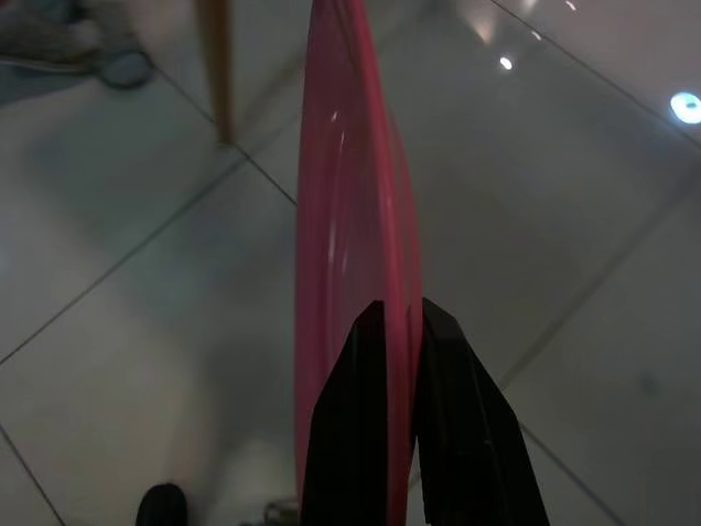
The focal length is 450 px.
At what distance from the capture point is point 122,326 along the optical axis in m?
0.785

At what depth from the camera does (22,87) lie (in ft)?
3.005

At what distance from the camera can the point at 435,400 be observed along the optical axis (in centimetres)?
7.1

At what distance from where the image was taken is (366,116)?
76 mm

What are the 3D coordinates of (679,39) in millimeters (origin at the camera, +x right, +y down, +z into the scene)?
(632, -430, 846)

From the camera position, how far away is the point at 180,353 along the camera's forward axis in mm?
778

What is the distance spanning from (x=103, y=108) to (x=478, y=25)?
2.595 ft

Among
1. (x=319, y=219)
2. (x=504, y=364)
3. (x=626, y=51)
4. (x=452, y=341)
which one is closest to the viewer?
(x=452, y=341)

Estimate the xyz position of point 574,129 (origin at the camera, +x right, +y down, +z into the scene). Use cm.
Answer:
(42.4, -25.2, 83.2)

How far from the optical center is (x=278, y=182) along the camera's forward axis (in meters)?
0.838

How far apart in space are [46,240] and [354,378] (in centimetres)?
93.5

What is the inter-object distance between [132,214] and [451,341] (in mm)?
867

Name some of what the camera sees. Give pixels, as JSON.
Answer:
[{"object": "pink plate", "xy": [352, 276]}]

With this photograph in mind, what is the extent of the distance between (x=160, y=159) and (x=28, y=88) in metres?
0.349

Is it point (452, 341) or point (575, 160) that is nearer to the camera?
point (452, 341)

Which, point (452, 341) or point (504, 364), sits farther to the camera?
point (504, 364)

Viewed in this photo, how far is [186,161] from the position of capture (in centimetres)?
85.1

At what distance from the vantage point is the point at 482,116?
33.22 inches
